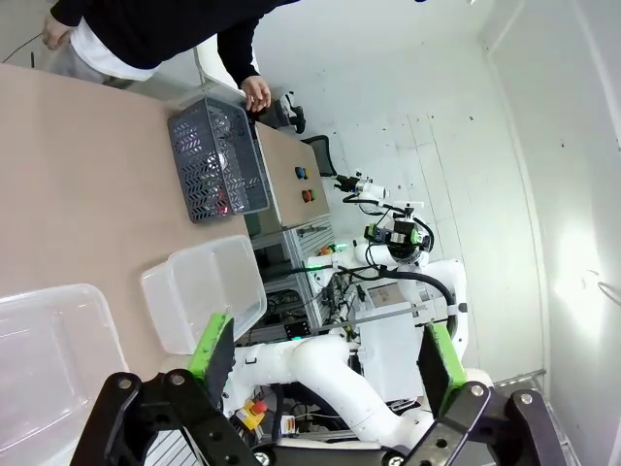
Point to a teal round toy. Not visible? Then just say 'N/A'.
N/A

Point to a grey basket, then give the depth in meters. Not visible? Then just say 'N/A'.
(195, 165), 0.79 meters

